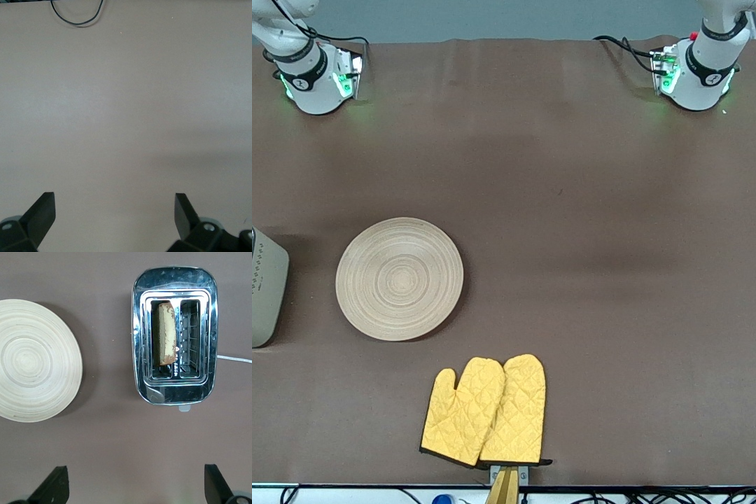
How far would I have to move to get from the surface at (49, 270) to the bread seen at (167, 333) in a straight line? roughly 37.7 centimeters
Can you tell how far the bread seen at (167, 333) is from the camera? roughly 36.9 centimeters
What distance separates the toaster seen at (174, 393) from the camera? roughly 42.9 centimeters
Measure how far the surface at (49, 468) and the toaster seen at (174, 393) are from each other. roughly 47.1 centimeters
